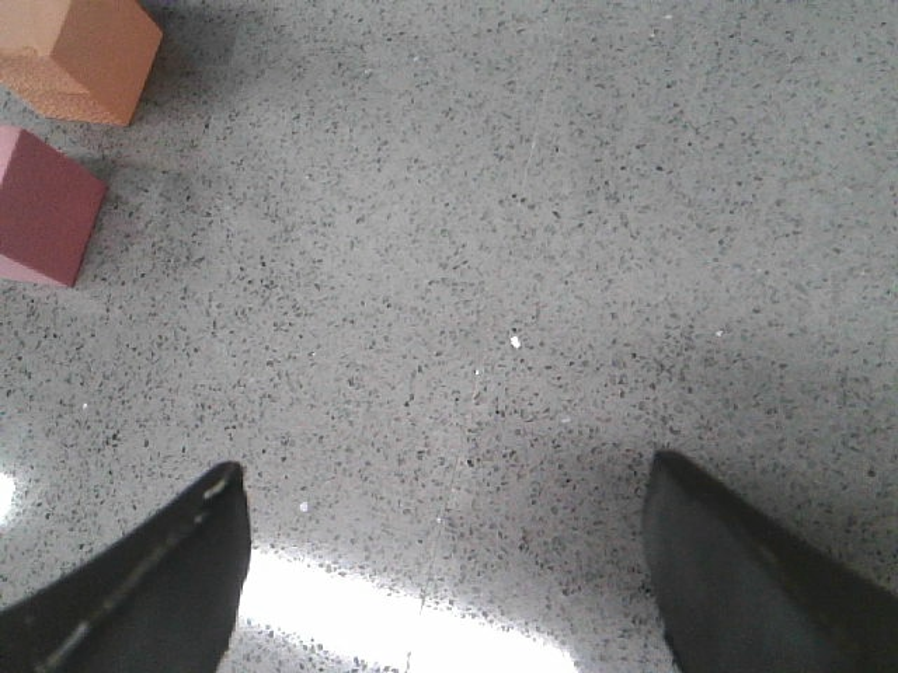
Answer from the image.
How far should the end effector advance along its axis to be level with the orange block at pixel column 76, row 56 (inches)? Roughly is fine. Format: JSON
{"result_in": 11}

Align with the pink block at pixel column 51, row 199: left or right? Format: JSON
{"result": "left"}

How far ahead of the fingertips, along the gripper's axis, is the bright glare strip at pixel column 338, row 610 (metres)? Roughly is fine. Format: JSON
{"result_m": 0.13}

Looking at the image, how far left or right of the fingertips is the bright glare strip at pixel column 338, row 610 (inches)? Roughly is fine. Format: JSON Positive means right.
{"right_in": -2}

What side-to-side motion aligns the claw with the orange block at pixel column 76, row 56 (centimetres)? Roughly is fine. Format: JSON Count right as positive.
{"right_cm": -19}

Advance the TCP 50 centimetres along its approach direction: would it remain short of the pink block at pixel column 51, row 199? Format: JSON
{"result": false}

